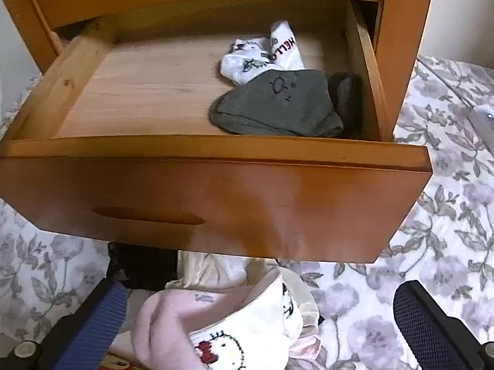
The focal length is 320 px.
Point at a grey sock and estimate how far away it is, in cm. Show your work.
Position in the image: (282, 102)
Edge pixels: (215, 103), (332, 103)
Size in pixels = 332 - 215 = 117 px
Physical size ≈ 11.0 cm
Depth = focal length × physical size / size in pixels = 320 × 11.0 / 117 = 30.1 cm
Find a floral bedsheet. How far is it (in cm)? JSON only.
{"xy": [14, 277], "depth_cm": 42.0}
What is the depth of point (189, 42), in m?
0.41
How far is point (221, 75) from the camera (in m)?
0.36
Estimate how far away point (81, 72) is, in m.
0.37
